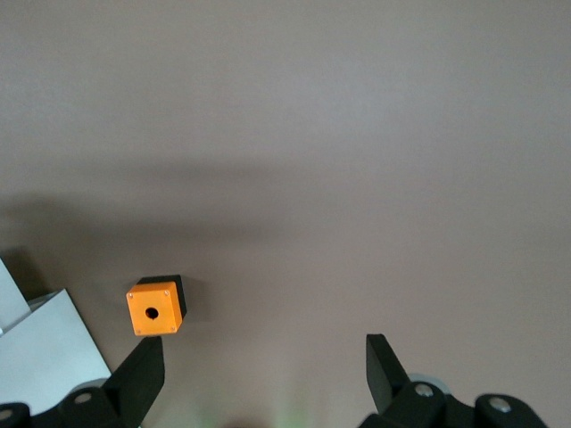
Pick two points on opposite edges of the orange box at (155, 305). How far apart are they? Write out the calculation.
Real span ≈ 9.2 cm
Edge pixels: (128, 309), (185, 302)
Span in the image = √((185 − 128)² + (309 − 302)²) = 57 px
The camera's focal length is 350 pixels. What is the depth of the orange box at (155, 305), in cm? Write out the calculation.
Distance = focal length × real span ÷ span in the image = 350 × 9.2 ÷ 57 = 56.5 cm
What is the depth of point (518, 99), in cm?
53.7
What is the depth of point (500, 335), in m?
0.642
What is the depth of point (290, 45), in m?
0.519
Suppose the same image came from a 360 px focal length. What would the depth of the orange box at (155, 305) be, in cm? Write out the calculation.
Distance = focal length × real span ÷ span in the image = 360 × 9.2 ÷ 57 = 58.1 cm
